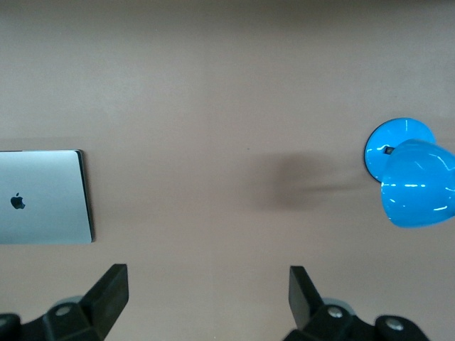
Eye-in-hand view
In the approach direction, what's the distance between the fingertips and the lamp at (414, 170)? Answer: approx. 171 mm
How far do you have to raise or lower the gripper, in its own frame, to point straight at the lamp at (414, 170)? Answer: 42 mm up
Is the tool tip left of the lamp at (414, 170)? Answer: yes
